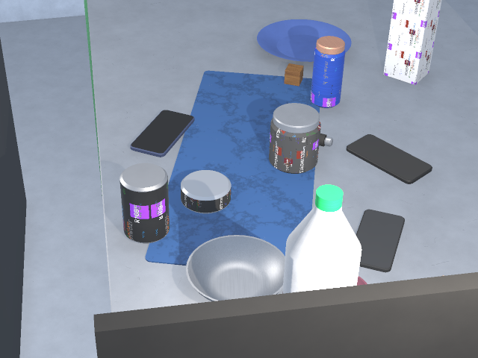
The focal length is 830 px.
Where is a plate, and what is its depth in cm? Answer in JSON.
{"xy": [297, 38], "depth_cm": 191.6}
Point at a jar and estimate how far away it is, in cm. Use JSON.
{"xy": [328, 71], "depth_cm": 161.3}
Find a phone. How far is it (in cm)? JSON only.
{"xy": [162, 133], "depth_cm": 156.2}
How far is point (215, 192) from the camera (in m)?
1.37
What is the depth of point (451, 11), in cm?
206.5
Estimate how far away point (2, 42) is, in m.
3.65
